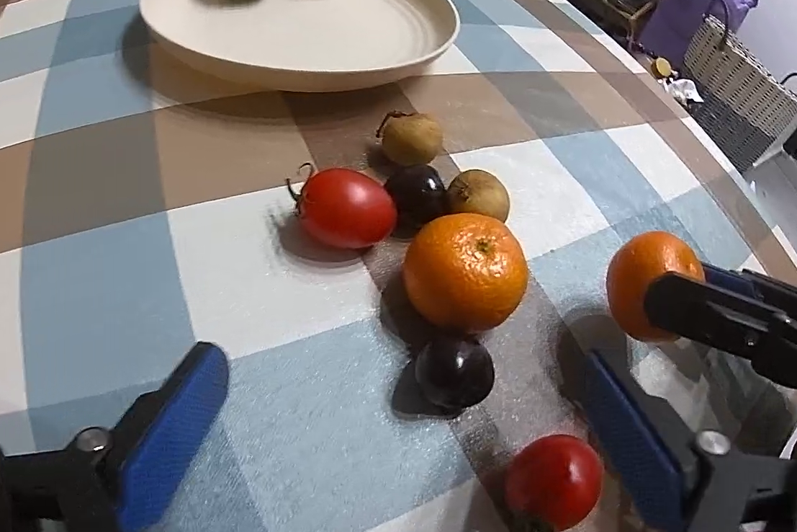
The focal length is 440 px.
**Question:** left or right: which way does the dark purple fruit located at (451, 369) go to reach the wicker basket located at (744, 109)?
**Answer:** Right.

**Question:** To get the cream plate located at (379, 27) over to the wicker basket located at (744, 109), would it have to go right or left in the image?
**Answer:** Right.

**Question:** Is the dark purple fruit located at (451, 369) thinner than 2 inches across? (Y/N)
**Answer:** Y.

**Question:** Which vertical direction in the frame gets the cream plate located at (379, 27) over to the dark purple fruit located at (451, 369)?
**Answer:** Down.

**Question:** Going by the picture alone, is the dark purple fruit located at (451, 369) up or down from the wicker basket located at (744, 109)? One word.
**Answer:** Down.

**Question:** To be at the cream plate located at (379, 27), must the dark purple fruit located at (451, 369) go farther from the camera or closer to it?
**Answer:** Farther.

**Question:** In terms of distance from the camera, is the cream plate located at (379, 27) closer or farther than the wicker basket located at (744, 109)?
**Answer:** Closer.

